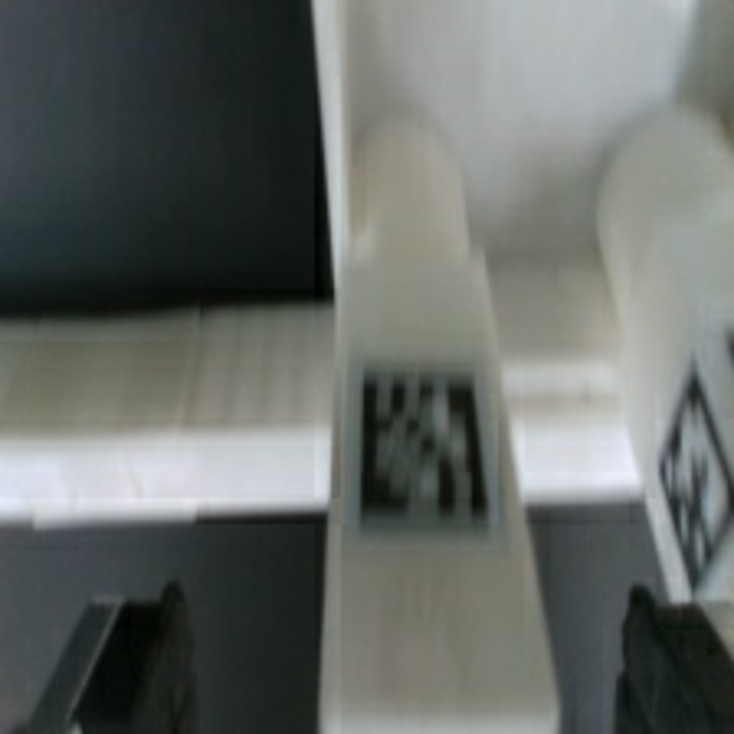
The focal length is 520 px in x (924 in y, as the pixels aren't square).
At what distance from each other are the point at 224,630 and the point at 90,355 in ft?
0.368

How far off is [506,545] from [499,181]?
0.245ft

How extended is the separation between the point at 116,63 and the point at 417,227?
0.256 ft

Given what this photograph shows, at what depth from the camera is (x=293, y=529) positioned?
0.695 ft

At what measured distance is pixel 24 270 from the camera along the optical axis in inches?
6.11

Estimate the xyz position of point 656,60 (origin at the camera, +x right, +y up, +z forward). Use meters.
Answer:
(0.070, 0.042, 0.128)

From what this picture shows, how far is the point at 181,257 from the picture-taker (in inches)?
6.04

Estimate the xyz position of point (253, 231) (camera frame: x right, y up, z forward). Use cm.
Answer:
(-3.4, 2.1, 15.0)

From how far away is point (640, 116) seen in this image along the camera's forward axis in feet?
0.441

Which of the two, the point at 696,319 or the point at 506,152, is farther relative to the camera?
the point at 506,152

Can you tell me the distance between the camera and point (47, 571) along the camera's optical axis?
0.221 m

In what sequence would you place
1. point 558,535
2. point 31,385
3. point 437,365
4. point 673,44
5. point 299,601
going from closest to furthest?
point 437,365
point 673,44
point 31,385
point 558,535
point 299,601

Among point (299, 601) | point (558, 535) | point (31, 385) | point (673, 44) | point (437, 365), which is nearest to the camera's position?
point (437, 365)

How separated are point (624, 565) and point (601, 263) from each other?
10.4 cm

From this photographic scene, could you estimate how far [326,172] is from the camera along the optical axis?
142 millimetres

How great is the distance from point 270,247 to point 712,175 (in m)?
0.113

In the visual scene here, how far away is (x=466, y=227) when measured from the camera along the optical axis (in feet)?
0.487

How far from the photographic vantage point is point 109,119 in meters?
0.135

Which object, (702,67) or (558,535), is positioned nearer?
(702,67)

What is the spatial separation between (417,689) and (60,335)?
137 mm

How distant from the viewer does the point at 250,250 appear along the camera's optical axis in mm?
153

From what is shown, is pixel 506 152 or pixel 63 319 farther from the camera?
pixel 63 319

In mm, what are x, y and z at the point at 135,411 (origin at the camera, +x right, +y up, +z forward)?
(-68, -8, 149)
